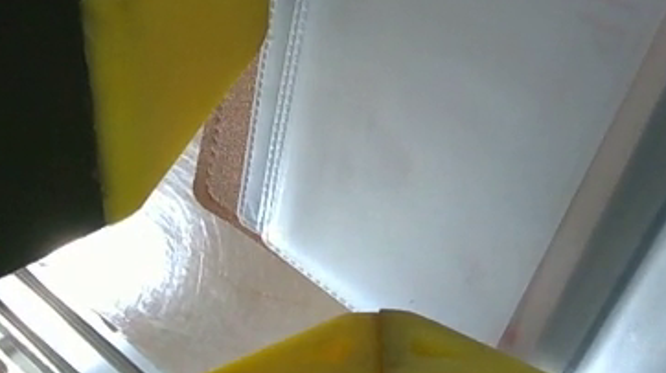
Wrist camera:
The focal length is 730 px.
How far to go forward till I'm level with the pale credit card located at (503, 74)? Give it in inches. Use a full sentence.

Ignoring sideways offset, the pale credit card located at (503, 74) is ahead of the fingertips along the gripper's axis by 1.2 in.

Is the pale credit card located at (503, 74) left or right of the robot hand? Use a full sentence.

In this image, the pale credit card located at (503, 74) sits on the gripper's right.

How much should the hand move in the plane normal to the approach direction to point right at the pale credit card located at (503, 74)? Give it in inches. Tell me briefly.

It's 0.7 in right and 1.0 in up.

